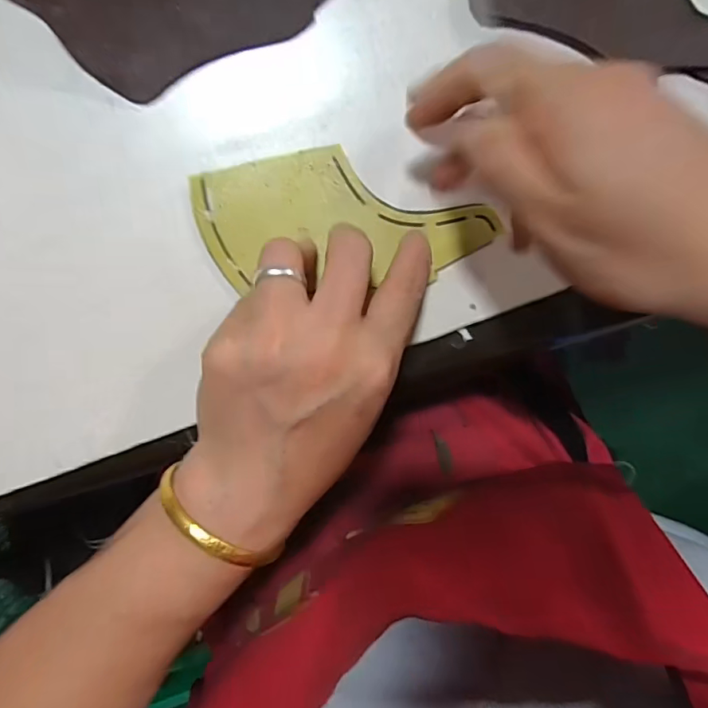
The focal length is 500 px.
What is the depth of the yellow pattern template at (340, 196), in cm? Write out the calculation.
Endpoints: (197, 228), (494, 210)
True span: about 15.2 cm
Span in the image = sqrt((494 - 197)^2 + (228 - 210)^2) = 298 px
Distance = focal length * true span / span in the image = 500 * 15.2 / 298 = 25.5 cm
